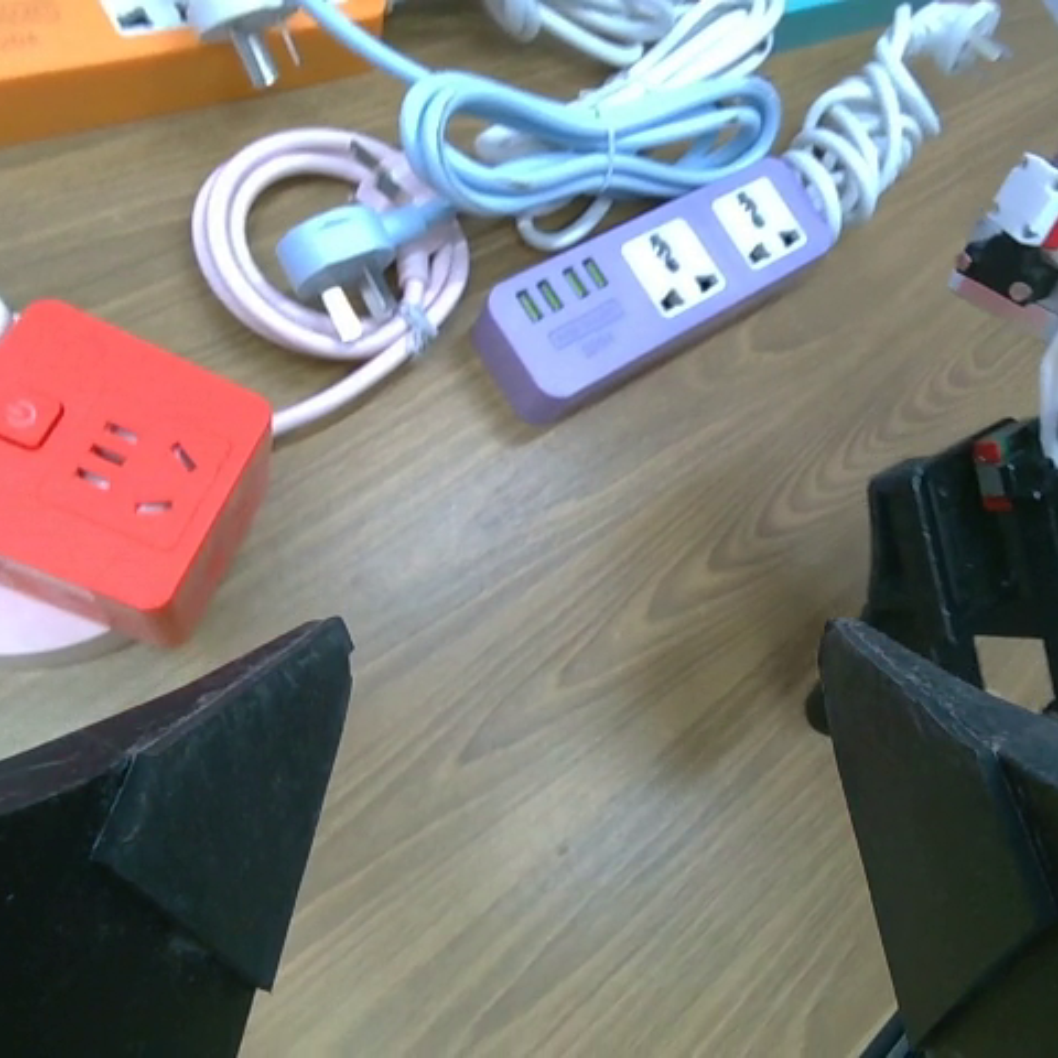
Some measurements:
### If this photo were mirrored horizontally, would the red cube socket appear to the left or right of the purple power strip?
Right

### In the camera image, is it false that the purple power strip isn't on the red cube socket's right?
Yes

